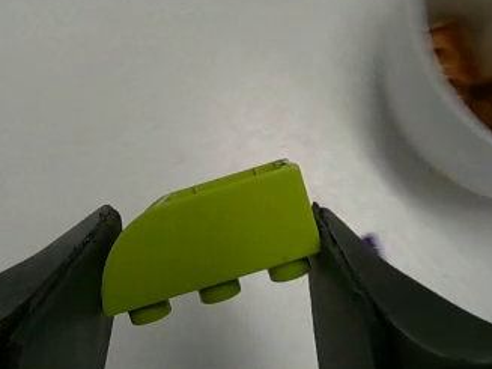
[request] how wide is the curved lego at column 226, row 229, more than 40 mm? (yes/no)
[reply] no
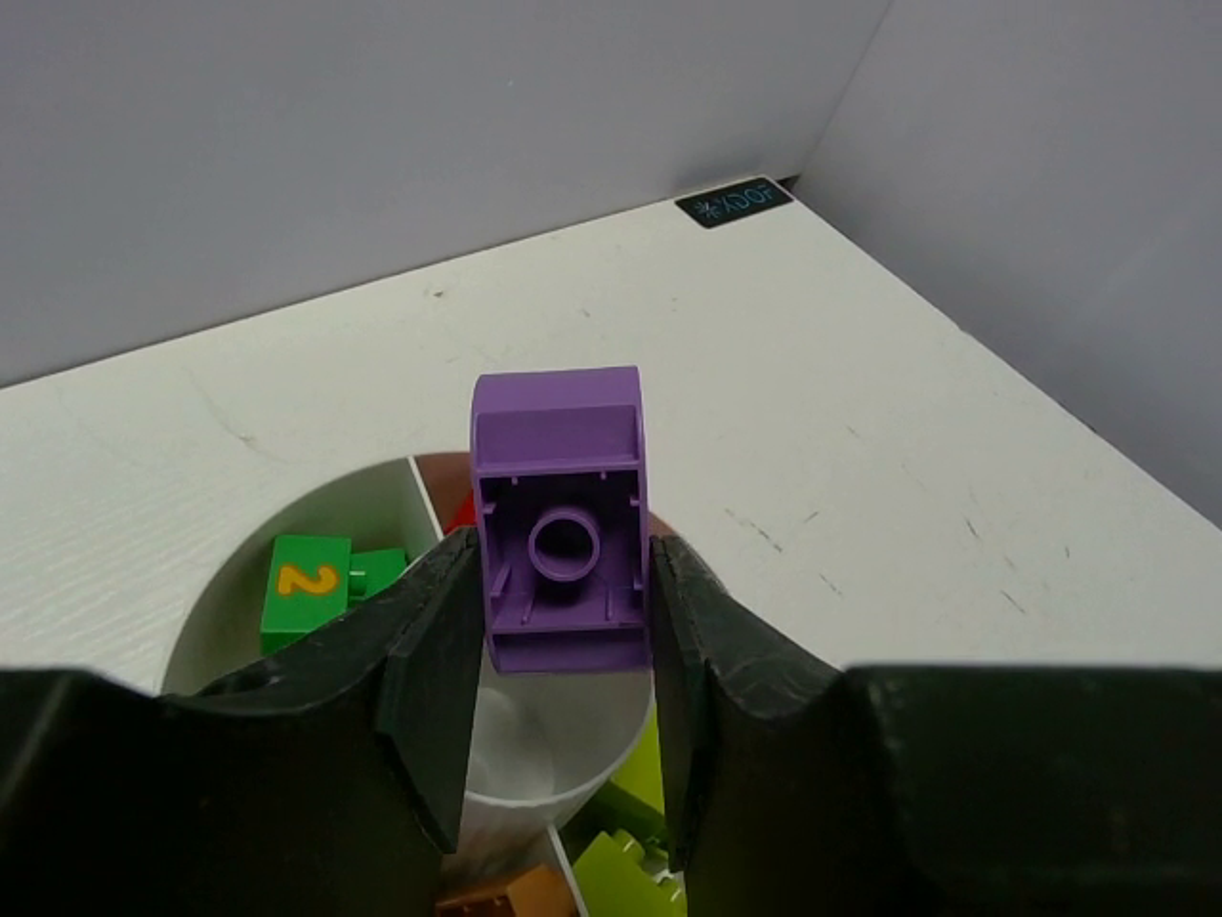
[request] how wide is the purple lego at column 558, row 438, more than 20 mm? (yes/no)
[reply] yes
